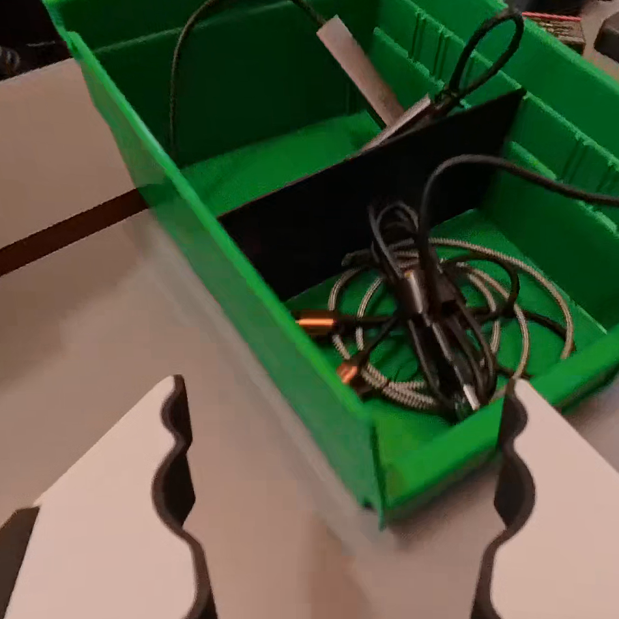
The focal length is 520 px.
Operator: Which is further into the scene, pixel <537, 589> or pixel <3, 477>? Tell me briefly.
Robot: Measured from the camera, the farther of pixel <537, 589> and pixel <3, 477> is pixel <3, 477>.
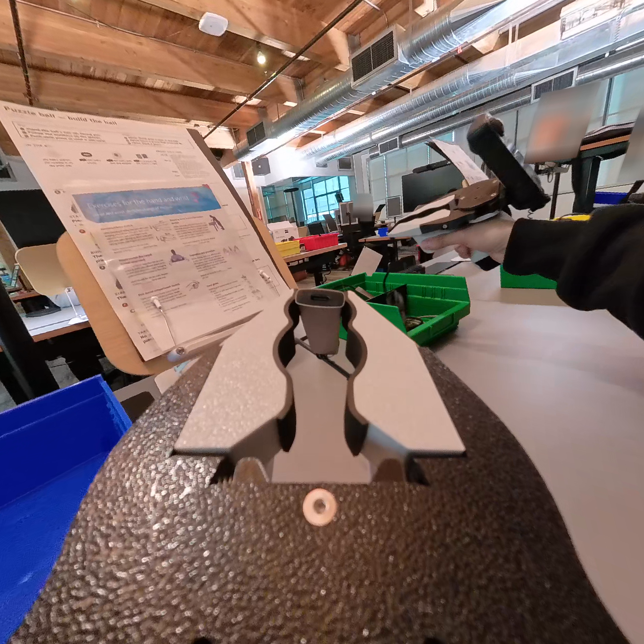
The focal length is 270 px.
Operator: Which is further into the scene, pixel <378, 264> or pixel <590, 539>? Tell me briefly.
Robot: Measured from the camera, the farther of pixel <378, 264> and pixel <590, 539> is pixel <378, 264>.
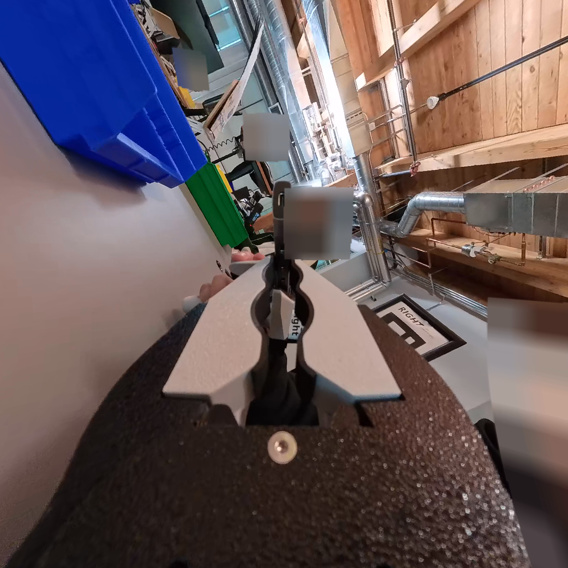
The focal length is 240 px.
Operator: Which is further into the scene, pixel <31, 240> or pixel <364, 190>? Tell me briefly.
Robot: Measured from the camera, the farther of pixel <31, 240> and pixel <364, 190> is pixel <364, 190>.
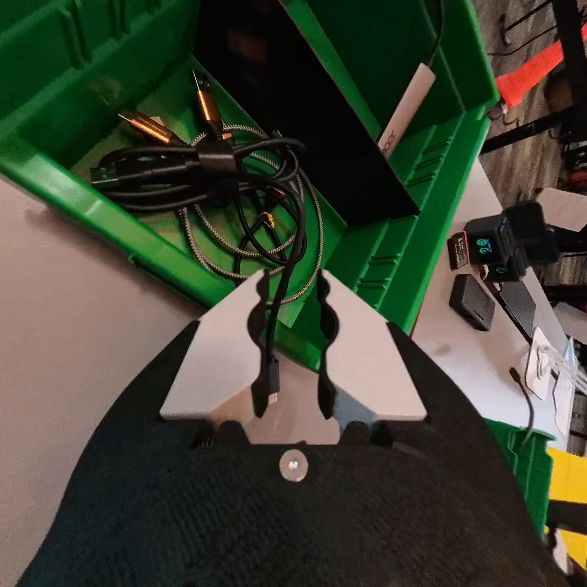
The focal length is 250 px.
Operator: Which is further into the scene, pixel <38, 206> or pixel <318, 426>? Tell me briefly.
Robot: Measured from the camera, the farther of pixel <38, 206> and pixel <318, 426> is pixel <318, 426>.
